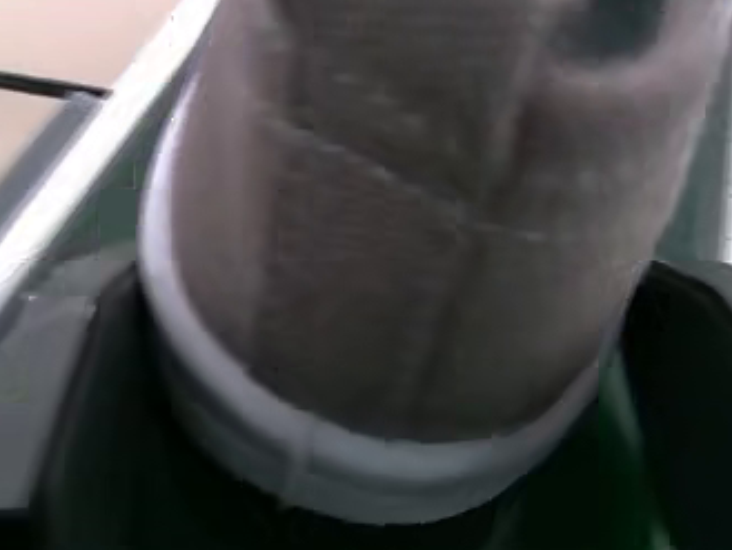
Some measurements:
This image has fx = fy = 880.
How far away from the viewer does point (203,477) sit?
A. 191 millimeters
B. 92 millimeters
B. 92 millimeters

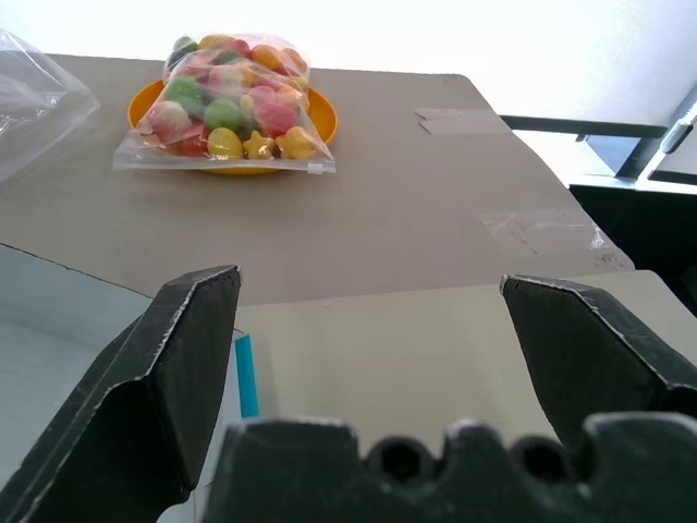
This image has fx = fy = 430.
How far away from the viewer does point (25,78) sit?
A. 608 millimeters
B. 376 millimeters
B. 376 millimeters

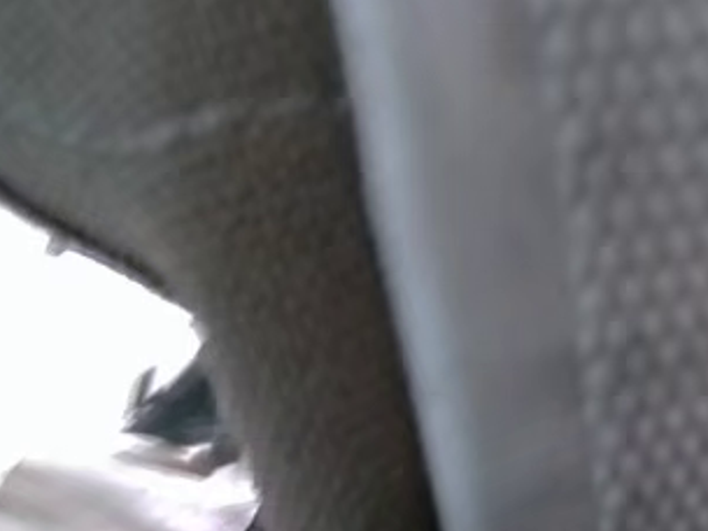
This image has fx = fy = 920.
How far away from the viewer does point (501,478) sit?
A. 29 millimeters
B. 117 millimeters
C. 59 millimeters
C. 59 millimeters

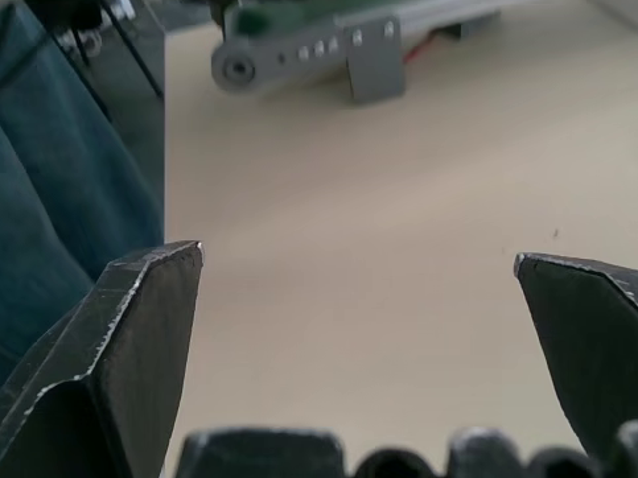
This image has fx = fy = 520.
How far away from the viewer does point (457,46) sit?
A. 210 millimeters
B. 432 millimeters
B. 432 millimeters

